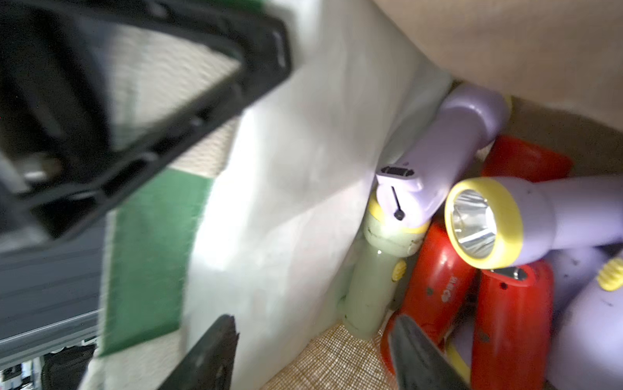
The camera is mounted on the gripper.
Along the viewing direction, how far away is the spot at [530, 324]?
Roughly 15.0 cm.
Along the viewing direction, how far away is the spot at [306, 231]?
Roughly 13.9 cm.
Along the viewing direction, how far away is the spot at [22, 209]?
Roughly 6.5 cm.
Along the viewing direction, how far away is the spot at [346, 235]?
Roughly 16.6 cm.
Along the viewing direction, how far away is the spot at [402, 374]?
Roughly 9.0 cm.
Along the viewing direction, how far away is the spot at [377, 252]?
Roughly 19.6 cm.
